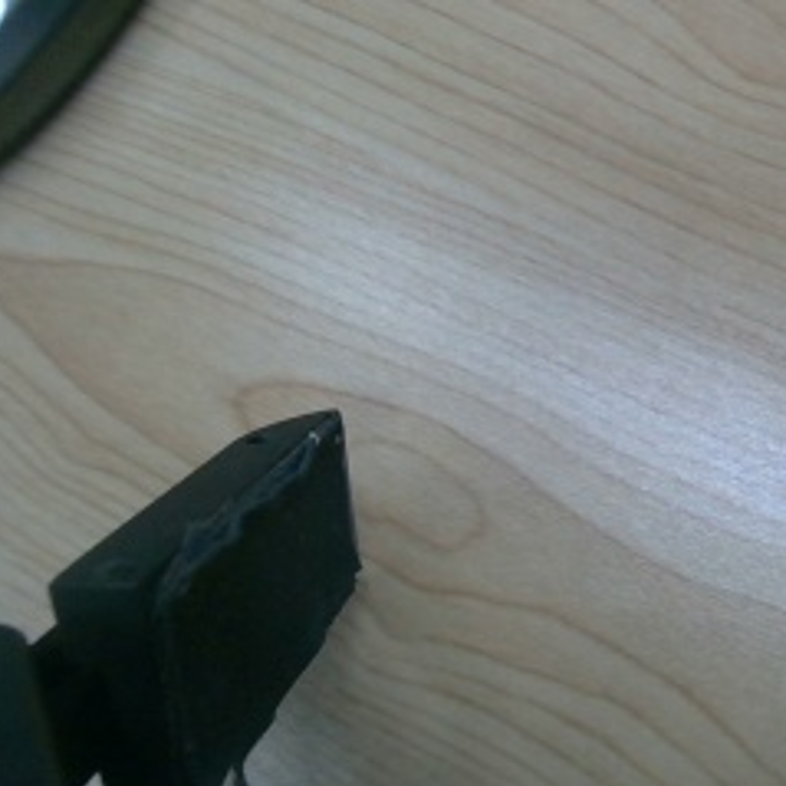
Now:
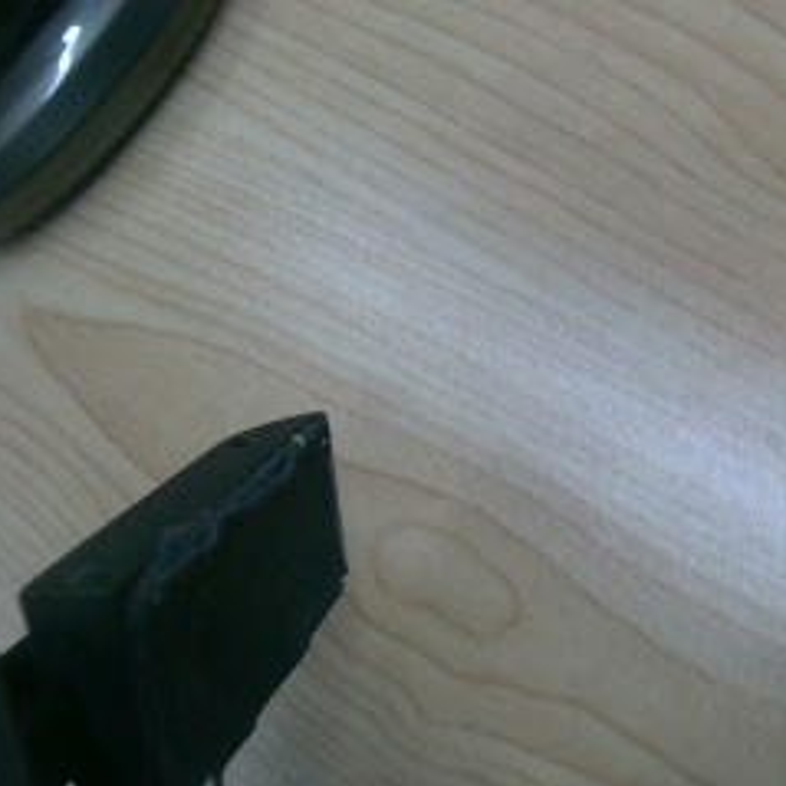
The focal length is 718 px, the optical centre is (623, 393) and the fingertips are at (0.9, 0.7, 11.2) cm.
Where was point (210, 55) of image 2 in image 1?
[160, 2]
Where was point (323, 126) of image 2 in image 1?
[278, 61]
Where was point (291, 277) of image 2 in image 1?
[248, 208]
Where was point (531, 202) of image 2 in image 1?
[488, 120]
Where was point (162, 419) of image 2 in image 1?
[117, 351]
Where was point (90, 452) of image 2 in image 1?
[45, 387]
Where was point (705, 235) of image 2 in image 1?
[669, 140]
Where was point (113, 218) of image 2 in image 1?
[66, 161]
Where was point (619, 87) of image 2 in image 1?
[577, 3]
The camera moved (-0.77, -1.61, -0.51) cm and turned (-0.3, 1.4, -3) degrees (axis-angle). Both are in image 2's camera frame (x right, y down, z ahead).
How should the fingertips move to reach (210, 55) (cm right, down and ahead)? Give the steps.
In image 1: (160, 2)
Lens distortion: small
Without the rotation = (160, 2) rotated by (0.3, -1.4, 3) degrees = (155, -34)
Disparity in y = -34 - 55 = -89 px
Pixels from centre = -34 - 393 = -427 px
Depth = (focal length * move down - pixels from centre * move ahead) / disparity = (718 * (-1.61) - (-427) * (-0.51)) / (-89) = (-1155.98 - 217.77) / (-89) = -1373.75 / (-89) = 15.4 cm
Right of the camera = (x - centre x) * depth / focal length = (210 - 623) * 15.4 / 718 = -8.9 cm
Down from the camera = (y - centre y) * depth / focal length = (55 - 393) * 15.4 / 718 = -7.2 cm
Offset = (right, down, depth) - fingertips = (-8.9, -7.2, 15.4) - (0.9, 0.7, 11.2) = (-9.8, -7.9, 4.2) cm
If I closed now, would that point be between the fingertips? no
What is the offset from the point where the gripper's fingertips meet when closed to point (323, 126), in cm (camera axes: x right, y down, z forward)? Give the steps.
In image 1: (278, 61)
Lens distortion: small
Without the rotation = (278, 61) rotated by (0.3, -1.4, 3) degrees = (274, 34)
Disparity in y = 34 - 126 = -92 px
Pixels from centre = 34 - 393 = -359 px
Depth = (focal length * move down - pixels from centre * move ahead) / disparity = (718 * (-1.61) - (-359) * (-0.51)) / (-92) = (-1155.98 - 183.09) / (-92) = -1339.07 / (-92) = 14.6 cm
Right of the camera = (x - centre x) * depth / focal length = (323 - 623) * 14.6 / 718 = -6.1 cm
Down from the camera = (y - centre y) * depth / focal length = (126 - 393) * 14.6 / 718 = -5.4 cm
Offset = (right, down, depth) - fingertips = (-6.1, -5.4, 14.6) - (0.9, 0.7, 11.2) = (-7.0, -6.1, 3.4) cm
If I closed now, would that point be between the fingertips? no
